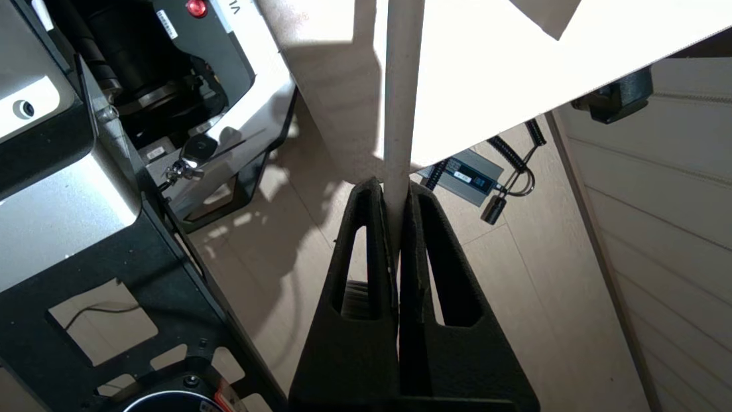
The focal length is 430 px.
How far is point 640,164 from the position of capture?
2.516ft

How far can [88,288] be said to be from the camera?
29.4 cm

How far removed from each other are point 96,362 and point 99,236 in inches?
4.23

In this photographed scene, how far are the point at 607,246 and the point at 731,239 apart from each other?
0.427m

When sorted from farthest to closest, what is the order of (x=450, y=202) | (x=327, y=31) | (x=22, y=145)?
(x=450, y=202), (x=22, y=145), (x=327, y=31)

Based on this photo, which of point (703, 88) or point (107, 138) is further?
point (703, 88)

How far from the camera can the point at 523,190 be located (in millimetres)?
1059

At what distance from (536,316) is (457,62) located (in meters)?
1.159

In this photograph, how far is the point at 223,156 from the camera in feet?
2.298

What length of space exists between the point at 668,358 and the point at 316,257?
893 mm

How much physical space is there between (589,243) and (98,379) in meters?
1.136

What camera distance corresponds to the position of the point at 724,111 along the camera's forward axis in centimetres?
53.6

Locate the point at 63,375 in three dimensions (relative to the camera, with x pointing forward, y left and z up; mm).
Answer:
(311, 225, -126)

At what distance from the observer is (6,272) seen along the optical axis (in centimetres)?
27.7

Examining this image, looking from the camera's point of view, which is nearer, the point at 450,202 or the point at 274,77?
the point at 274,77

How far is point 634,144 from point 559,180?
0.317 metres

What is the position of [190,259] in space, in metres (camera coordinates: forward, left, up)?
(0.328, 0.136, -0.041)

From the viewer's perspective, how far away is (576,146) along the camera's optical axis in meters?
0.965

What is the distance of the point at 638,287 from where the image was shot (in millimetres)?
1017

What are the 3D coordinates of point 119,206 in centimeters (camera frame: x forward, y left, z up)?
(27.8, 16.3, 0.0)

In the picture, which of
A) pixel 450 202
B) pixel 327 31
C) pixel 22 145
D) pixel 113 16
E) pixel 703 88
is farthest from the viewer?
pixel 450 202

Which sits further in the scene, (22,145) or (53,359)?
(53,359)

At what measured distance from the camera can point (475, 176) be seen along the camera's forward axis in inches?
39.38
